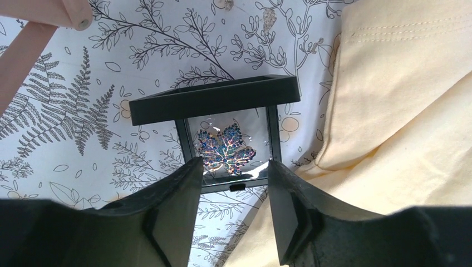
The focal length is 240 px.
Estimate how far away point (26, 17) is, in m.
0.103
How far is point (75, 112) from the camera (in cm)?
16.8
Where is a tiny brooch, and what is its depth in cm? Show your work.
Position in the image: (221, 150)
Endpoints: (201, 155), (248, 146)
Size in pixels = sqrt((248 - 201)^2 + (155 - 146)^2) = 48 px
True size ≈ 3.5 cm
Depth = focal length * true size / size in pixels = 240 * 3.5 / 48 = 17.5 cm
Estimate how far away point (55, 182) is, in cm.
18.6
